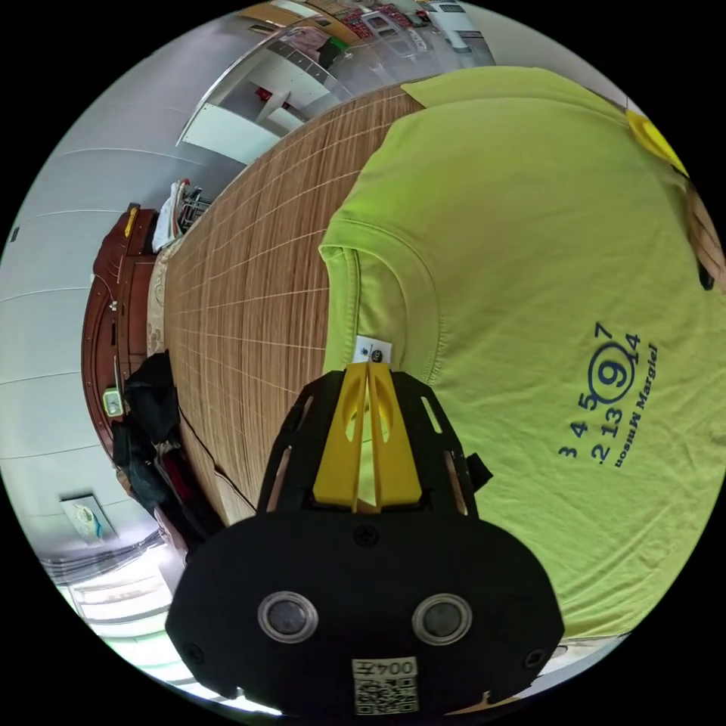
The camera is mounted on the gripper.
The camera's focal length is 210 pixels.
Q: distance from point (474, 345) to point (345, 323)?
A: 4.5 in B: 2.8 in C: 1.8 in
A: A
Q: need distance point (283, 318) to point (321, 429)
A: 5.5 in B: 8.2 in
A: B
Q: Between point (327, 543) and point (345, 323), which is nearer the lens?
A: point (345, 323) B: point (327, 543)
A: B
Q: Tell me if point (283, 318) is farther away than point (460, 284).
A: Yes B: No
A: A
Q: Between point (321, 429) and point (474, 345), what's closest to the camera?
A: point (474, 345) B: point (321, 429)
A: B
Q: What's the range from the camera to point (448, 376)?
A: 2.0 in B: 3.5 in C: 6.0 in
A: C
